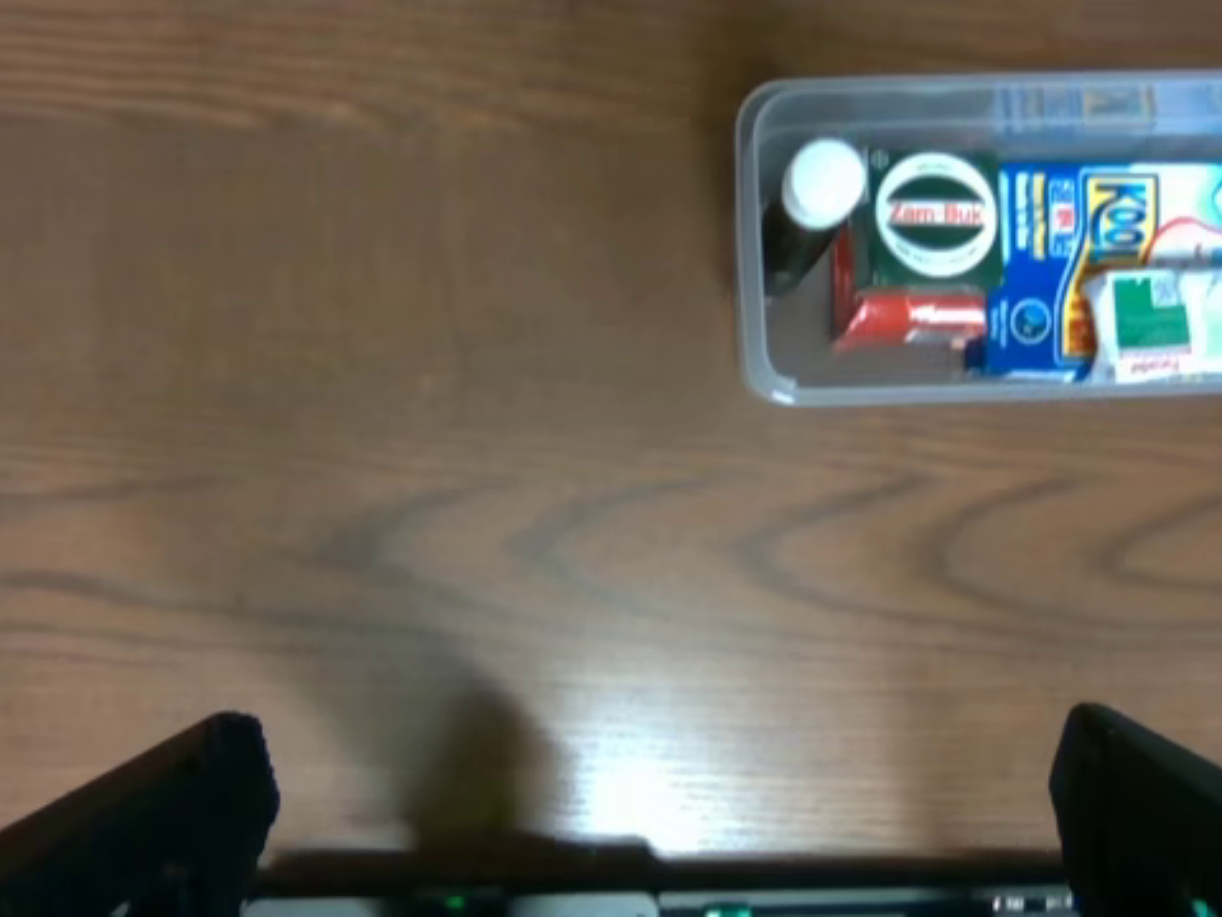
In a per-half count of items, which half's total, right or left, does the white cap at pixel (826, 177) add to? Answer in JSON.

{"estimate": "right"}

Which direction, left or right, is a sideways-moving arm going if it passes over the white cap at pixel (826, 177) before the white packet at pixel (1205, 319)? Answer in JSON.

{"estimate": "right"}

